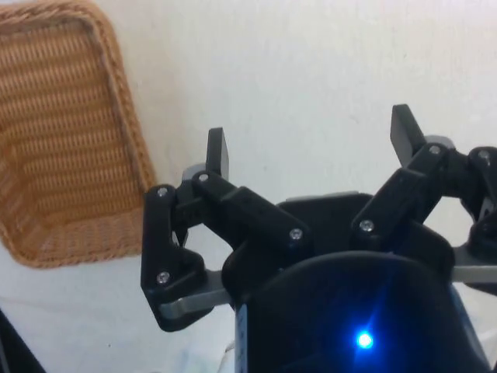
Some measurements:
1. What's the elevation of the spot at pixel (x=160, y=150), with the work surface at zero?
approx. 0.0 in
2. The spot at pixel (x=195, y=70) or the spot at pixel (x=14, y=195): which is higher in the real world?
the spot at pixel (x=14, y=195)
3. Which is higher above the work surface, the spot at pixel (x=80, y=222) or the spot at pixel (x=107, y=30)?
the spot at pixel (x=107, y=30)
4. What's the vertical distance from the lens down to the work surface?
approx. 19.6 in
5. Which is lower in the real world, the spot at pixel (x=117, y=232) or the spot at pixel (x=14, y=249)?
the spot at pixel (x=117, y=232)
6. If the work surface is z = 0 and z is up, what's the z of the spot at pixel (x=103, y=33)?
approx. 2.6 in
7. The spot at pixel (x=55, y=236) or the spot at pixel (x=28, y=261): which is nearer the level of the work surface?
the spot at pixel (x=55, y=236)
